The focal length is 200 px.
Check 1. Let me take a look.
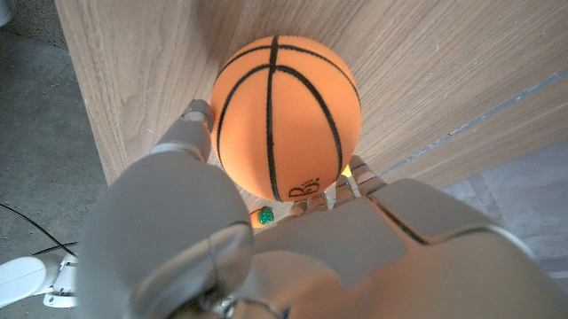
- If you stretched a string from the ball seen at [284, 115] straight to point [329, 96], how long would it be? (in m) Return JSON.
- {"answer_m": 0.026}
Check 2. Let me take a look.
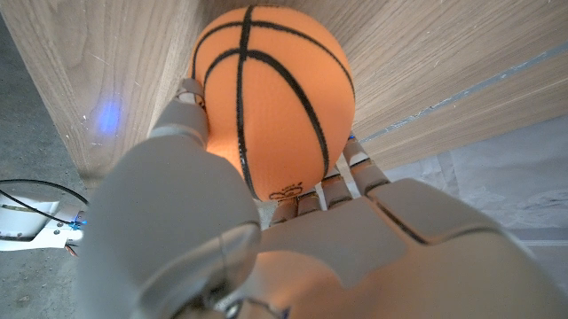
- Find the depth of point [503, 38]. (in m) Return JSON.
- {"answer_m": 0.205}
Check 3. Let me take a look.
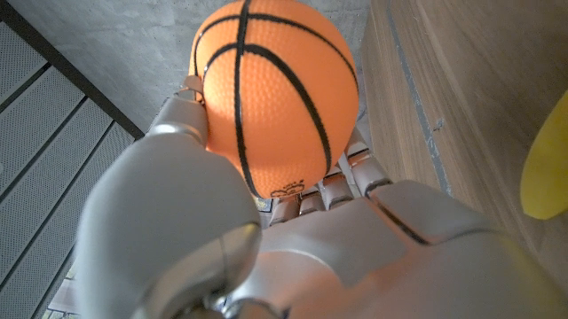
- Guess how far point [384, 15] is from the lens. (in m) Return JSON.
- {"answer_m": 0.553}
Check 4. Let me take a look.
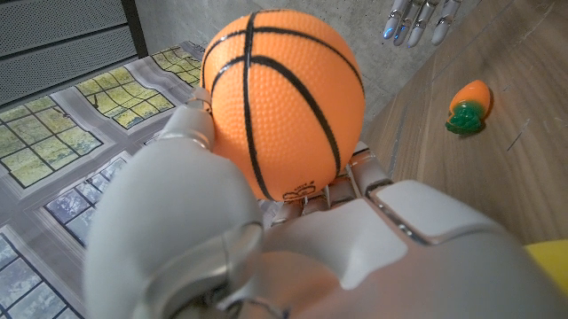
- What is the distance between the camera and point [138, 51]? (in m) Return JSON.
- {"answer_m": 1.360}
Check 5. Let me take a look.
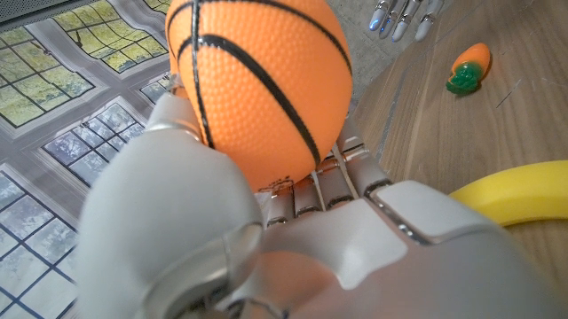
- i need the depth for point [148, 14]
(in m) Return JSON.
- {"answer_m": 0.677}
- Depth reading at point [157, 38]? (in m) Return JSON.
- {"answer_m": 0.629}
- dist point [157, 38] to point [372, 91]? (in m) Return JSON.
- {"answer_m": 0.761}
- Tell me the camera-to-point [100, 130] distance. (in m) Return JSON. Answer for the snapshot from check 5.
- {"answer_m": 0.459}
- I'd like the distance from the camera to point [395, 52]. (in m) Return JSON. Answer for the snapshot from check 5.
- {"answer_m": 0.743}
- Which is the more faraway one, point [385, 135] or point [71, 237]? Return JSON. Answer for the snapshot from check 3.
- {"answer": "point [71, 237]"}
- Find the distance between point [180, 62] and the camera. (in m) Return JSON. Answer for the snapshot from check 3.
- {"answer_m": 0.985}
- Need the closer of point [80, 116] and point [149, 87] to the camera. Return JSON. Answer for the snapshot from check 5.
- {"answer": "point [80, 116]"}
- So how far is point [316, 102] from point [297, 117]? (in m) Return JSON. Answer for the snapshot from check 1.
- {"answer_m": 0.012}
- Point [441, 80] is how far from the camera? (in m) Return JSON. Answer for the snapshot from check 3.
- {"answer_m": 0.289}
